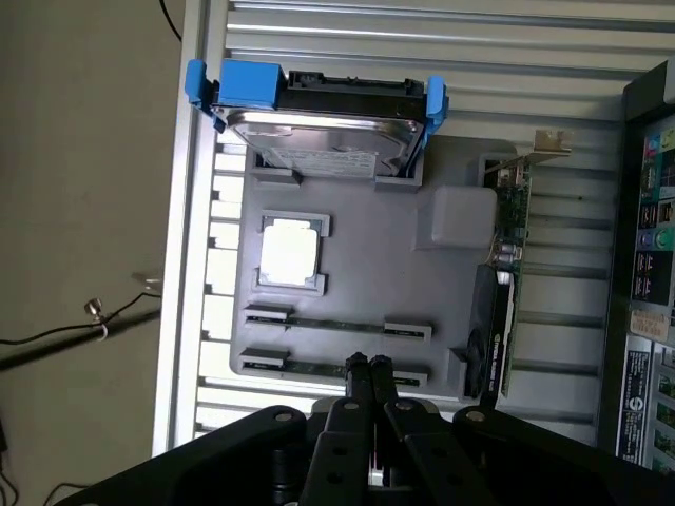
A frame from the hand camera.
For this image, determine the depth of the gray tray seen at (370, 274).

It's 329 millimetres away.

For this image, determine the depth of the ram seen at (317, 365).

It's 331 millimetres away.

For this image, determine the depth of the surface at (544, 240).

It's 332 millimetres away.

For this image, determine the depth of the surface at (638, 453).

It's 312 millimetres away.

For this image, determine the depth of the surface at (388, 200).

It's 328 millimetres away.

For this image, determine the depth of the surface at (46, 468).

It's 1307 millimetres away.

